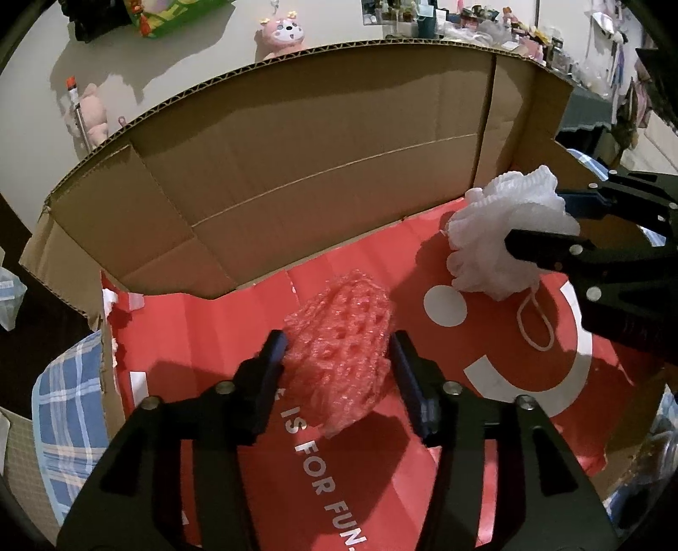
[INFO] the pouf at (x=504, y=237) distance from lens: 12 cm.
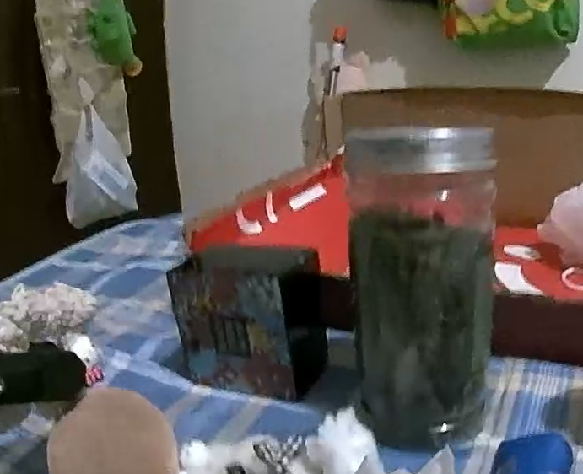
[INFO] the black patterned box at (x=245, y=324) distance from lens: 24 cm.
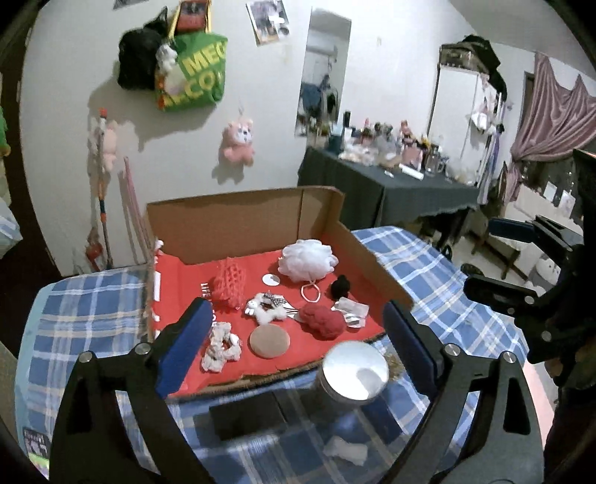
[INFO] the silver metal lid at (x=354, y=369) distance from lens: 16 cm.
